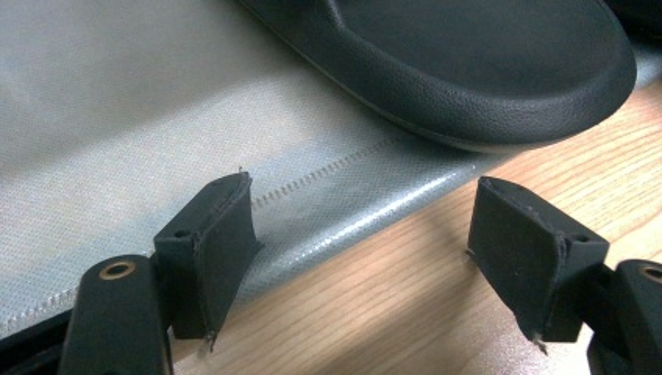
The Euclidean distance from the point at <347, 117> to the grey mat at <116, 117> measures 3.6 in.
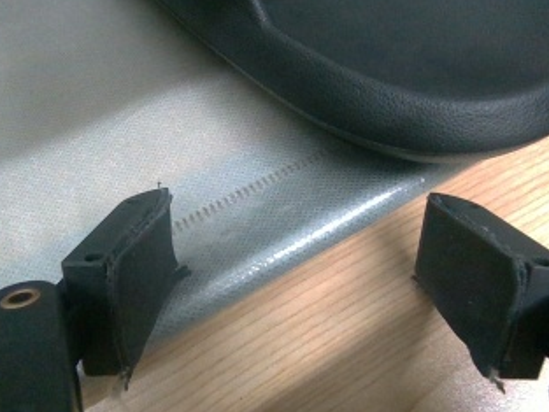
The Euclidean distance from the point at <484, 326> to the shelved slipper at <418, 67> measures 2.3 in.
